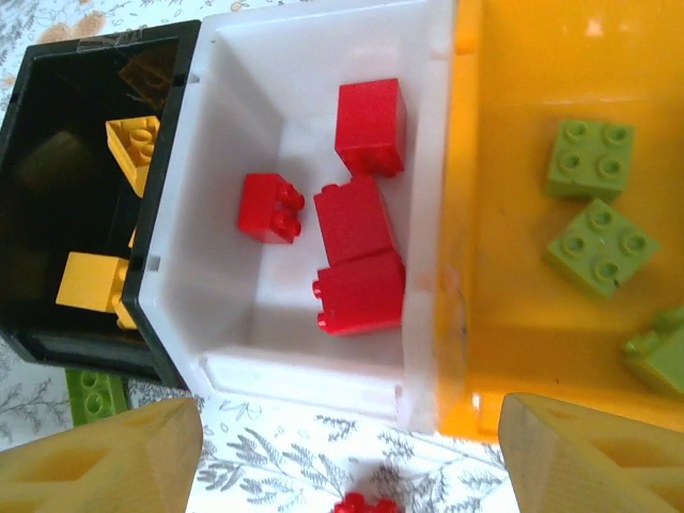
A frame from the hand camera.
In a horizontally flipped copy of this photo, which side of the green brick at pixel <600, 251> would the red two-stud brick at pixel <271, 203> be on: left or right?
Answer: Right.
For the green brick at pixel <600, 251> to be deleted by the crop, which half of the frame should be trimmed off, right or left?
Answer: Right.
